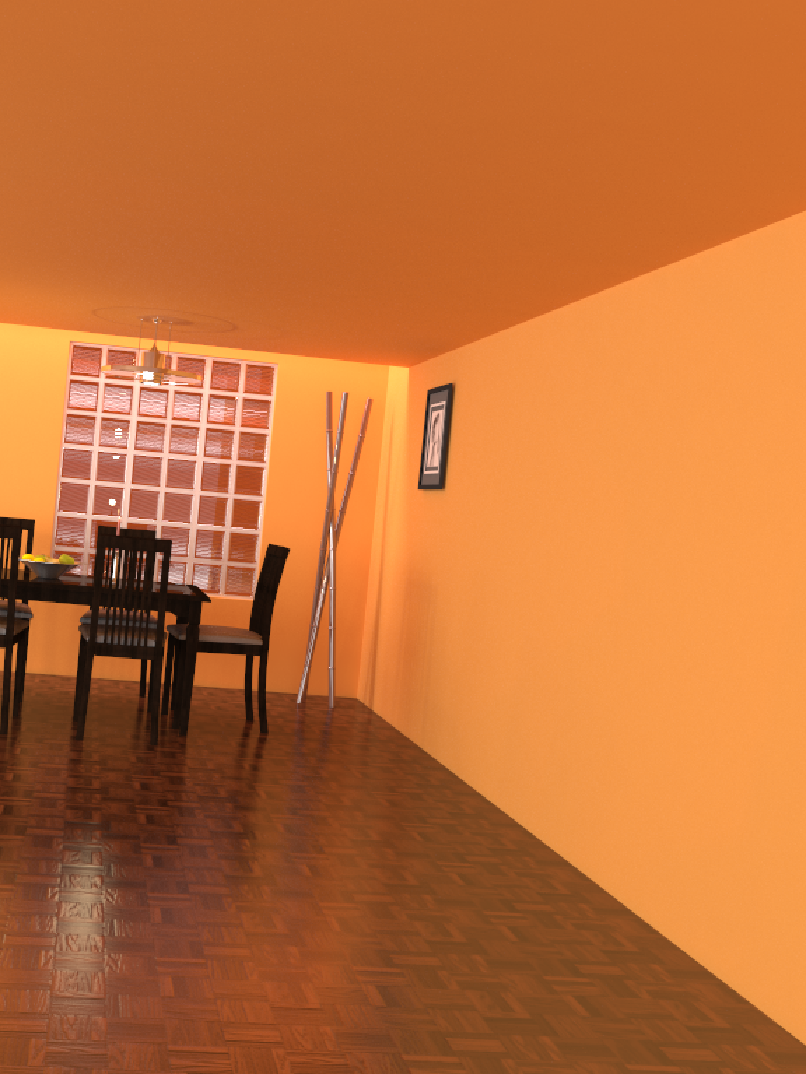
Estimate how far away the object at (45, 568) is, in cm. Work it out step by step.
Edge pixels: (20, 558), (72, 570)
True size ≈ 22.9 cm
Apparent size = √((72 - 20)² + (570 - 558)²) = 53 px
Focal length ≈ 1240 px
Distance = focal length · true size / apparent size = 1240 · 22.9 / 53 = 535.8 cm
